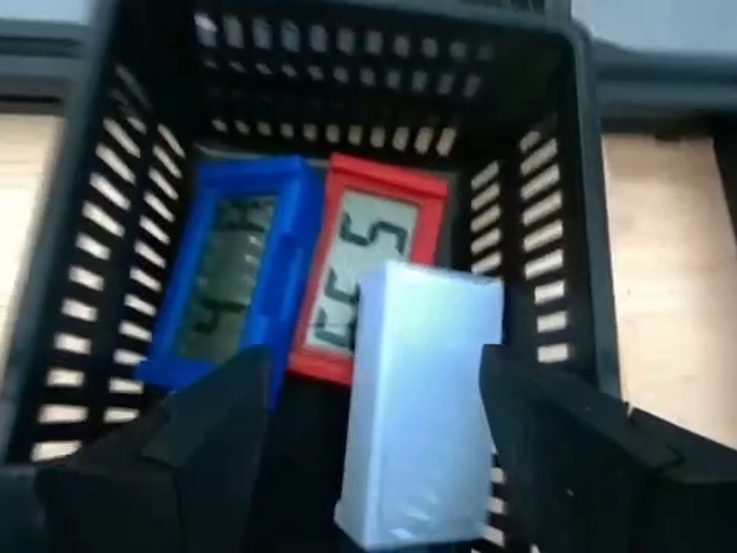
TCP delta to the white block seen at column 416, row 401: right: 0.010 m; down: 0.011 m; forward: 0.002 m
